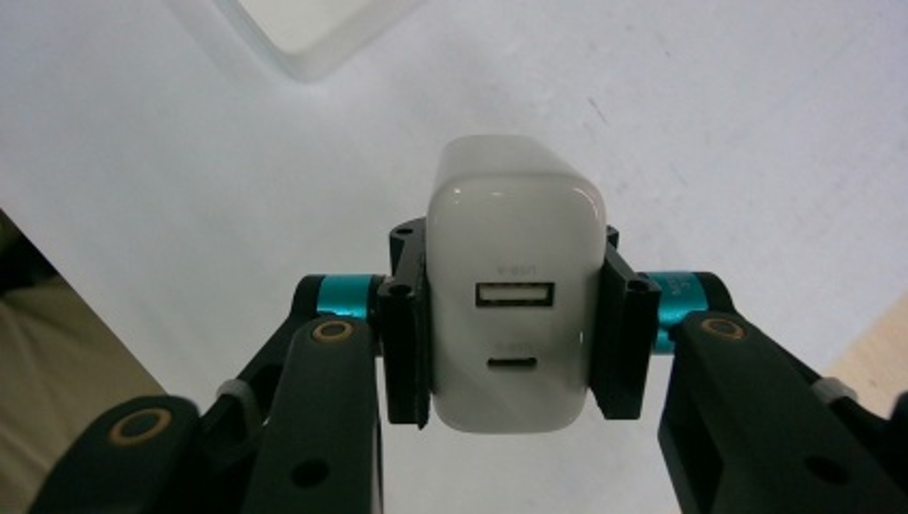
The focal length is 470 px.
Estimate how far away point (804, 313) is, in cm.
23.3
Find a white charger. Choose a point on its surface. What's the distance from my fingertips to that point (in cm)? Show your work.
Where the fingertips would meet: pixel (489, 292), depth ≈ 11.2 cm
White charger: pixel (515, 221), depth ≈ 8.7 cm
Ahead = object depth - fingertip depth = 8.7 - 11.2 = -2.5 cm
Right of the fingertips ≈ 0.3 cm
Down from the fingertips ≈ -1.5 cm
Distance = √(ahead² + right² + down²) = √((-2.5)² + 0.3² + (-1.5)²) = 2.9 cm
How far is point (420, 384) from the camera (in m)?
0.089
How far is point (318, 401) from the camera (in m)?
0.060
